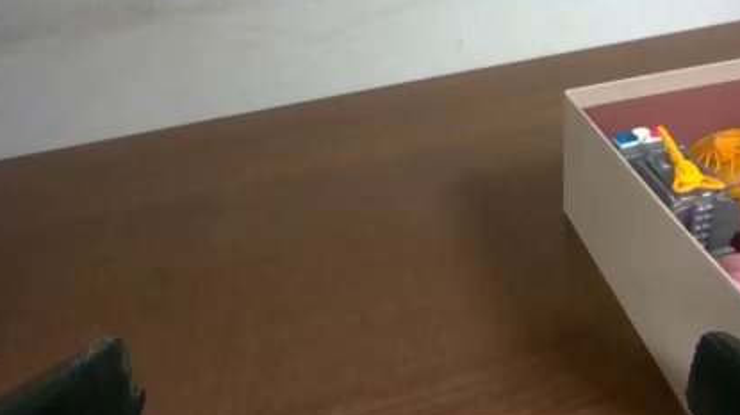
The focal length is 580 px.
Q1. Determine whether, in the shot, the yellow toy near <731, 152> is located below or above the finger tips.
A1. above

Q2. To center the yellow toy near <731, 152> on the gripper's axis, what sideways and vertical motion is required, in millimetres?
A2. right 180 mm; down 69 mm

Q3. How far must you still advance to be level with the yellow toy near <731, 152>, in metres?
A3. 0.230 m

